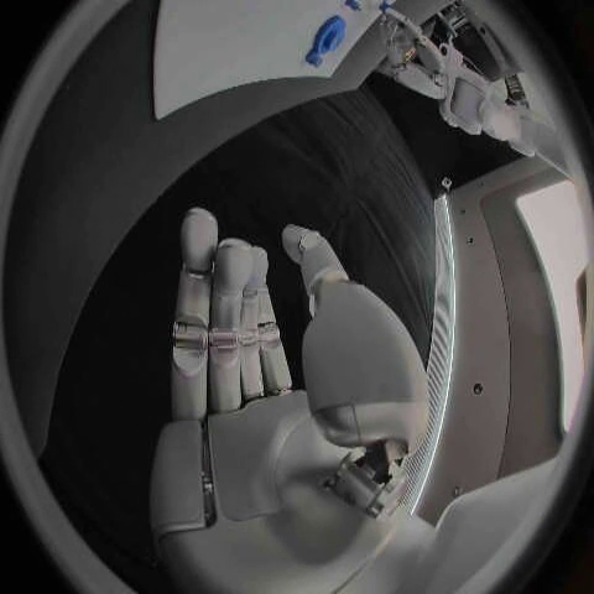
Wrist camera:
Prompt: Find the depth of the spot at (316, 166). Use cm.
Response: 83.8 cm

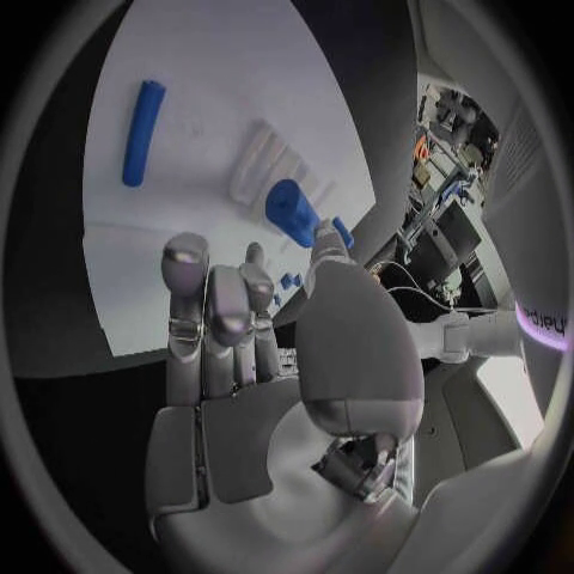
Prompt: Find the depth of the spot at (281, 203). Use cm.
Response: 13.9 cm

